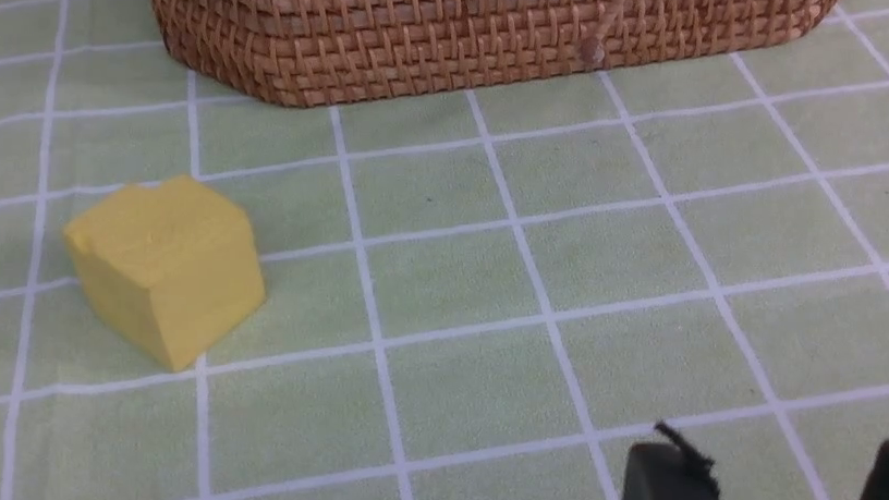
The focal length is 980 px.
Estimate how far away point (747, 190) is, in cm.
30.2
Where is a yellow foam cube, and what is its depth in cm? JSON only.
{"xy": [161, 244], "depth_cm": 24.7}
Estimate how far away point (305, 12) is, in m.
0.313
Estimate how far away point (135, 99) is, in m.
0.346
